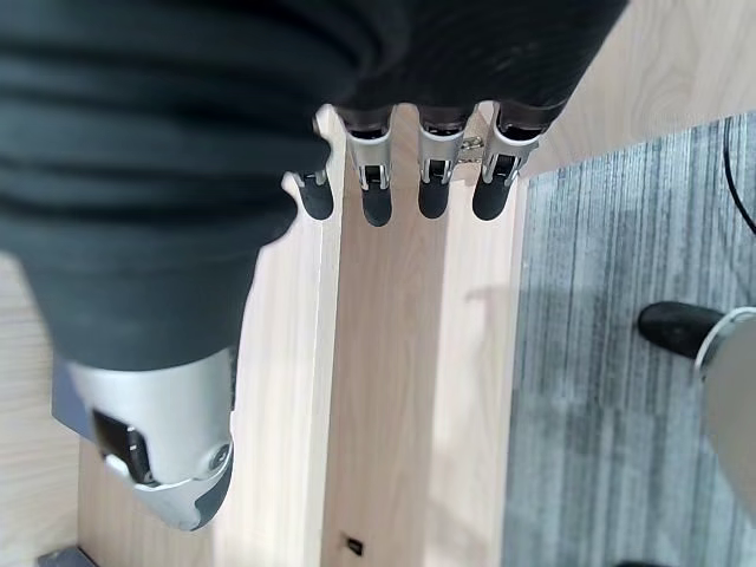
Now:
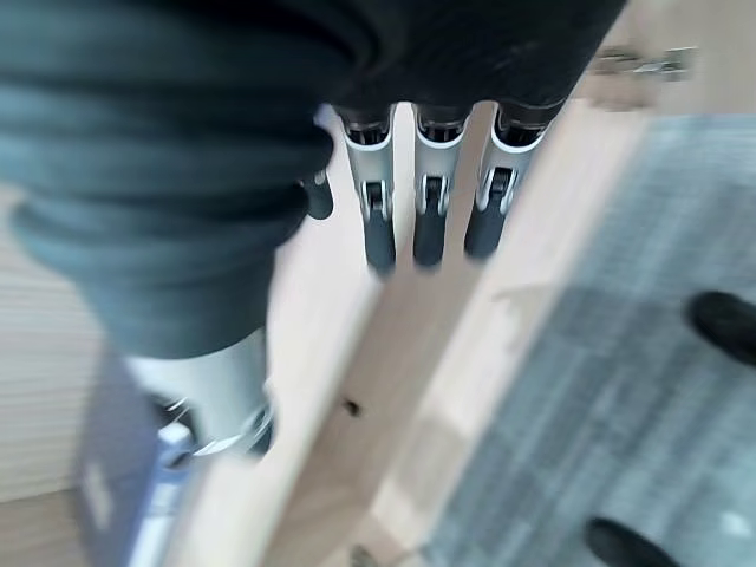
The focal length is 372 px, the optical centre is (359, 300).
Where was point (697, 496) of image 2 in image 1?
[736, 519]
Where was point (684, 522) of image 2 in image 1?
[736, 551]
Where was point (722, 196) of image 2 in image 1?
[622, 220]
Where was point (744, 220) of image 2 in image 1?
[651, 235]
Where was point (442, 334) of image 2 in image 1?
[422, 430]
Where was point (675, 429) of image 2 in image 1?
[684, 455]
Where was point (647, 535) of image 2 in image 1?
out of view
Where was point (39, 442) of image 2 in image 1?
out of view
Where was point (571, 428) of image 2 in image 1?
[587, 487]
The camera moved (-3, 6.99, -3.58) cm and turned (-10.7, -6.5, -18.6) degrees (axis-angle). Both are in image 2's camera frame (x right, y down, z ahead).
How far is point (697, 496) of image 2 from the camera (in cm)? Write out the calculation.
Same point in image 1: (736, 519)
Lens distortion: too large to triangulate
Depth ≈ 49.5 cm
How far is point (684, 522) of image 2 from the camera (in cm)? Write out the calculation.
Same point in image 1: (736, 551)
Lens distortion: too large to triangulate
Depth ≈ 50.0 cm
